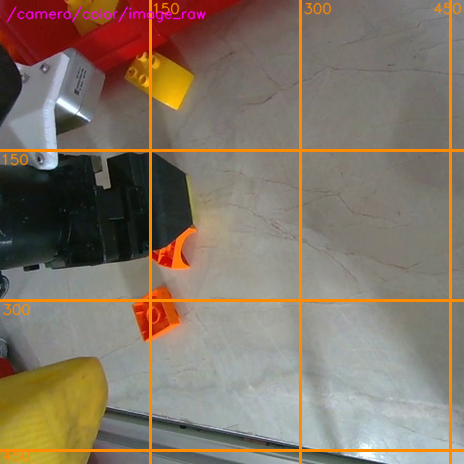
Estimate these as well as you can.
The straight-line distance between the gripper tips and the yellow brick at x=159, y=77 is 278 mm.
